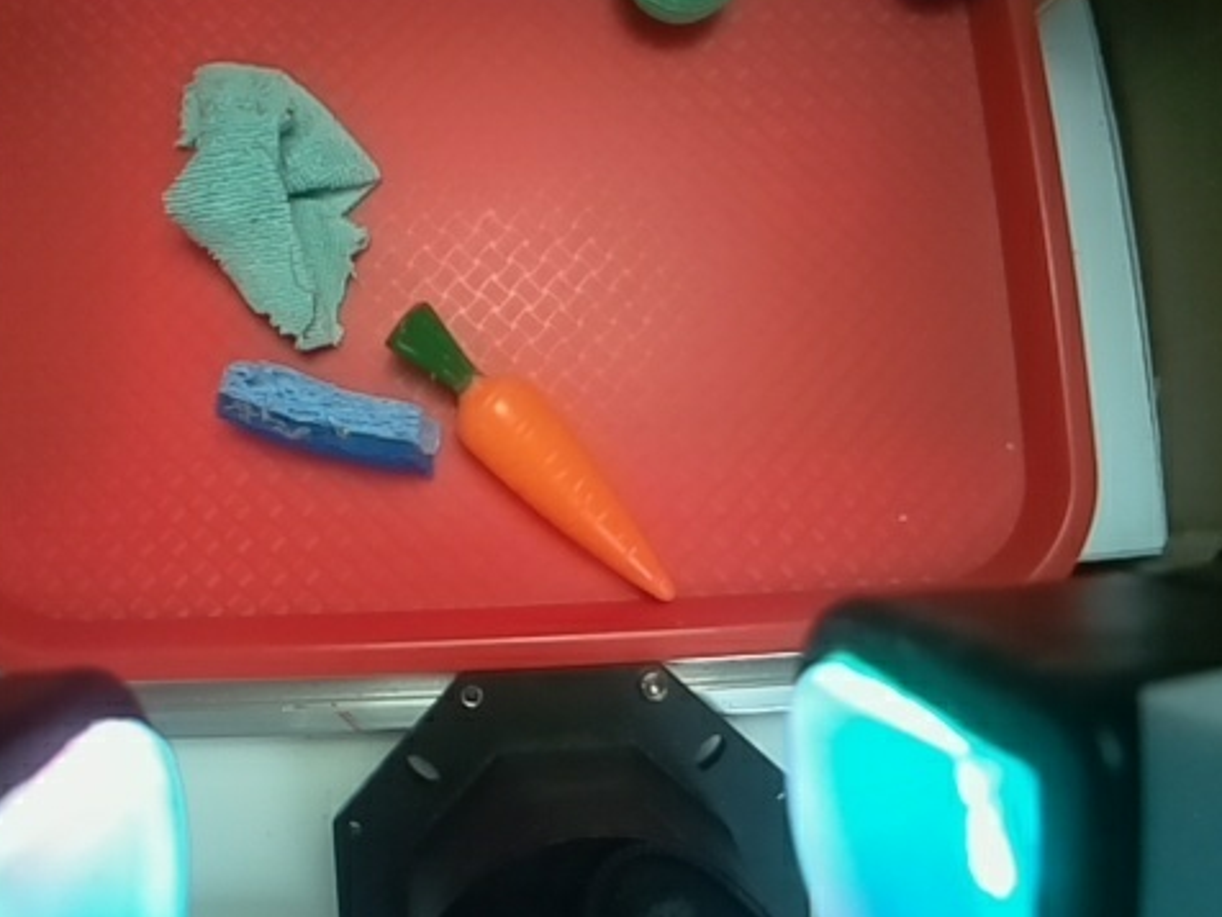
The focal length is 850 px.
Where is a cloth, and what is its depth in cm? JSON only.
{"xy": [268, 193], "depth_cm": 27.8}
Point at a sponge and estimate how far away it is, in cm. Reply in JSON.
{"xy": [324, 419], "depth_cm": 27.1}
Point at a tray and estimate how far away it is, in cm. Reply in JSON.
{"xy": [820, 309], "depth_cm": 29.2}
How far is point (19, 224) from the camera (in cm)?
29.3
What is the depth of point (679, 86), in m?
0.299
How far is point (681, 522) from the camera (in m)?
0.285
